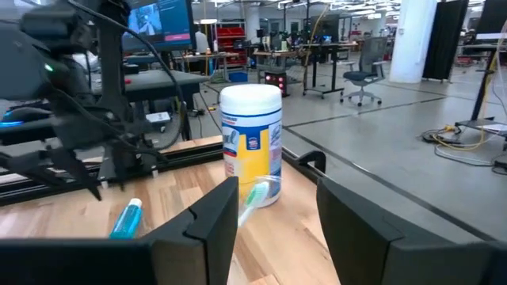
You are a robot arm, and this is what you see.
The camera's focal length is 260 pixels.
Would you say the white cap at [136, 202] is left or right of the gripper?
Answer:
Left, no doubt.
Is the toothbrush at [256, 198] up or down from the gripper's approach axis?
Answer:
It's down.
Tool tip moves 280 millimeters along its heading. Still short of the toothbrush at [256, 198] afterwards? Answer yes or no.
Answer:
No.
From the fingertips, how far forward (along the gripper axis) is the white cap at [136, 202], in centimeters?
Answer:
31.4 centimeters in the pointing direction.
